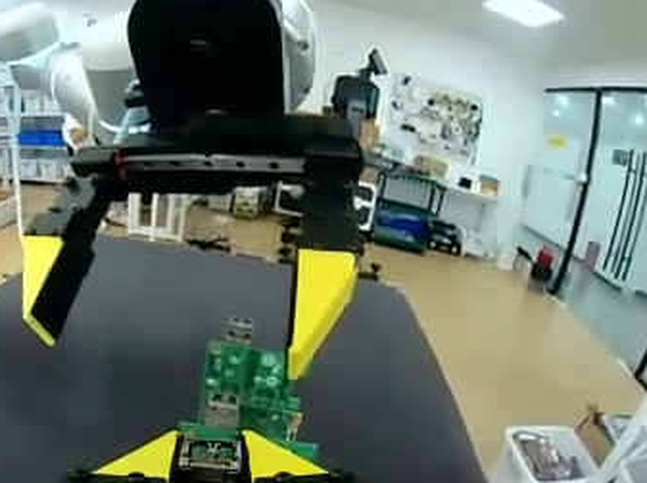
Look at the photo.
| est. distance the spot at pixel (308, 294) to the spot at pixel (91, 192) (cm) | 11 |
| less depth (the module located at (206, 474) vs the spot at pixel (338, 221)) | module located at (206, 474) |
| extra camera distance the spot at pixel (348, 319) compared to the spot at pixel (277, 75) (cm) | 47 |
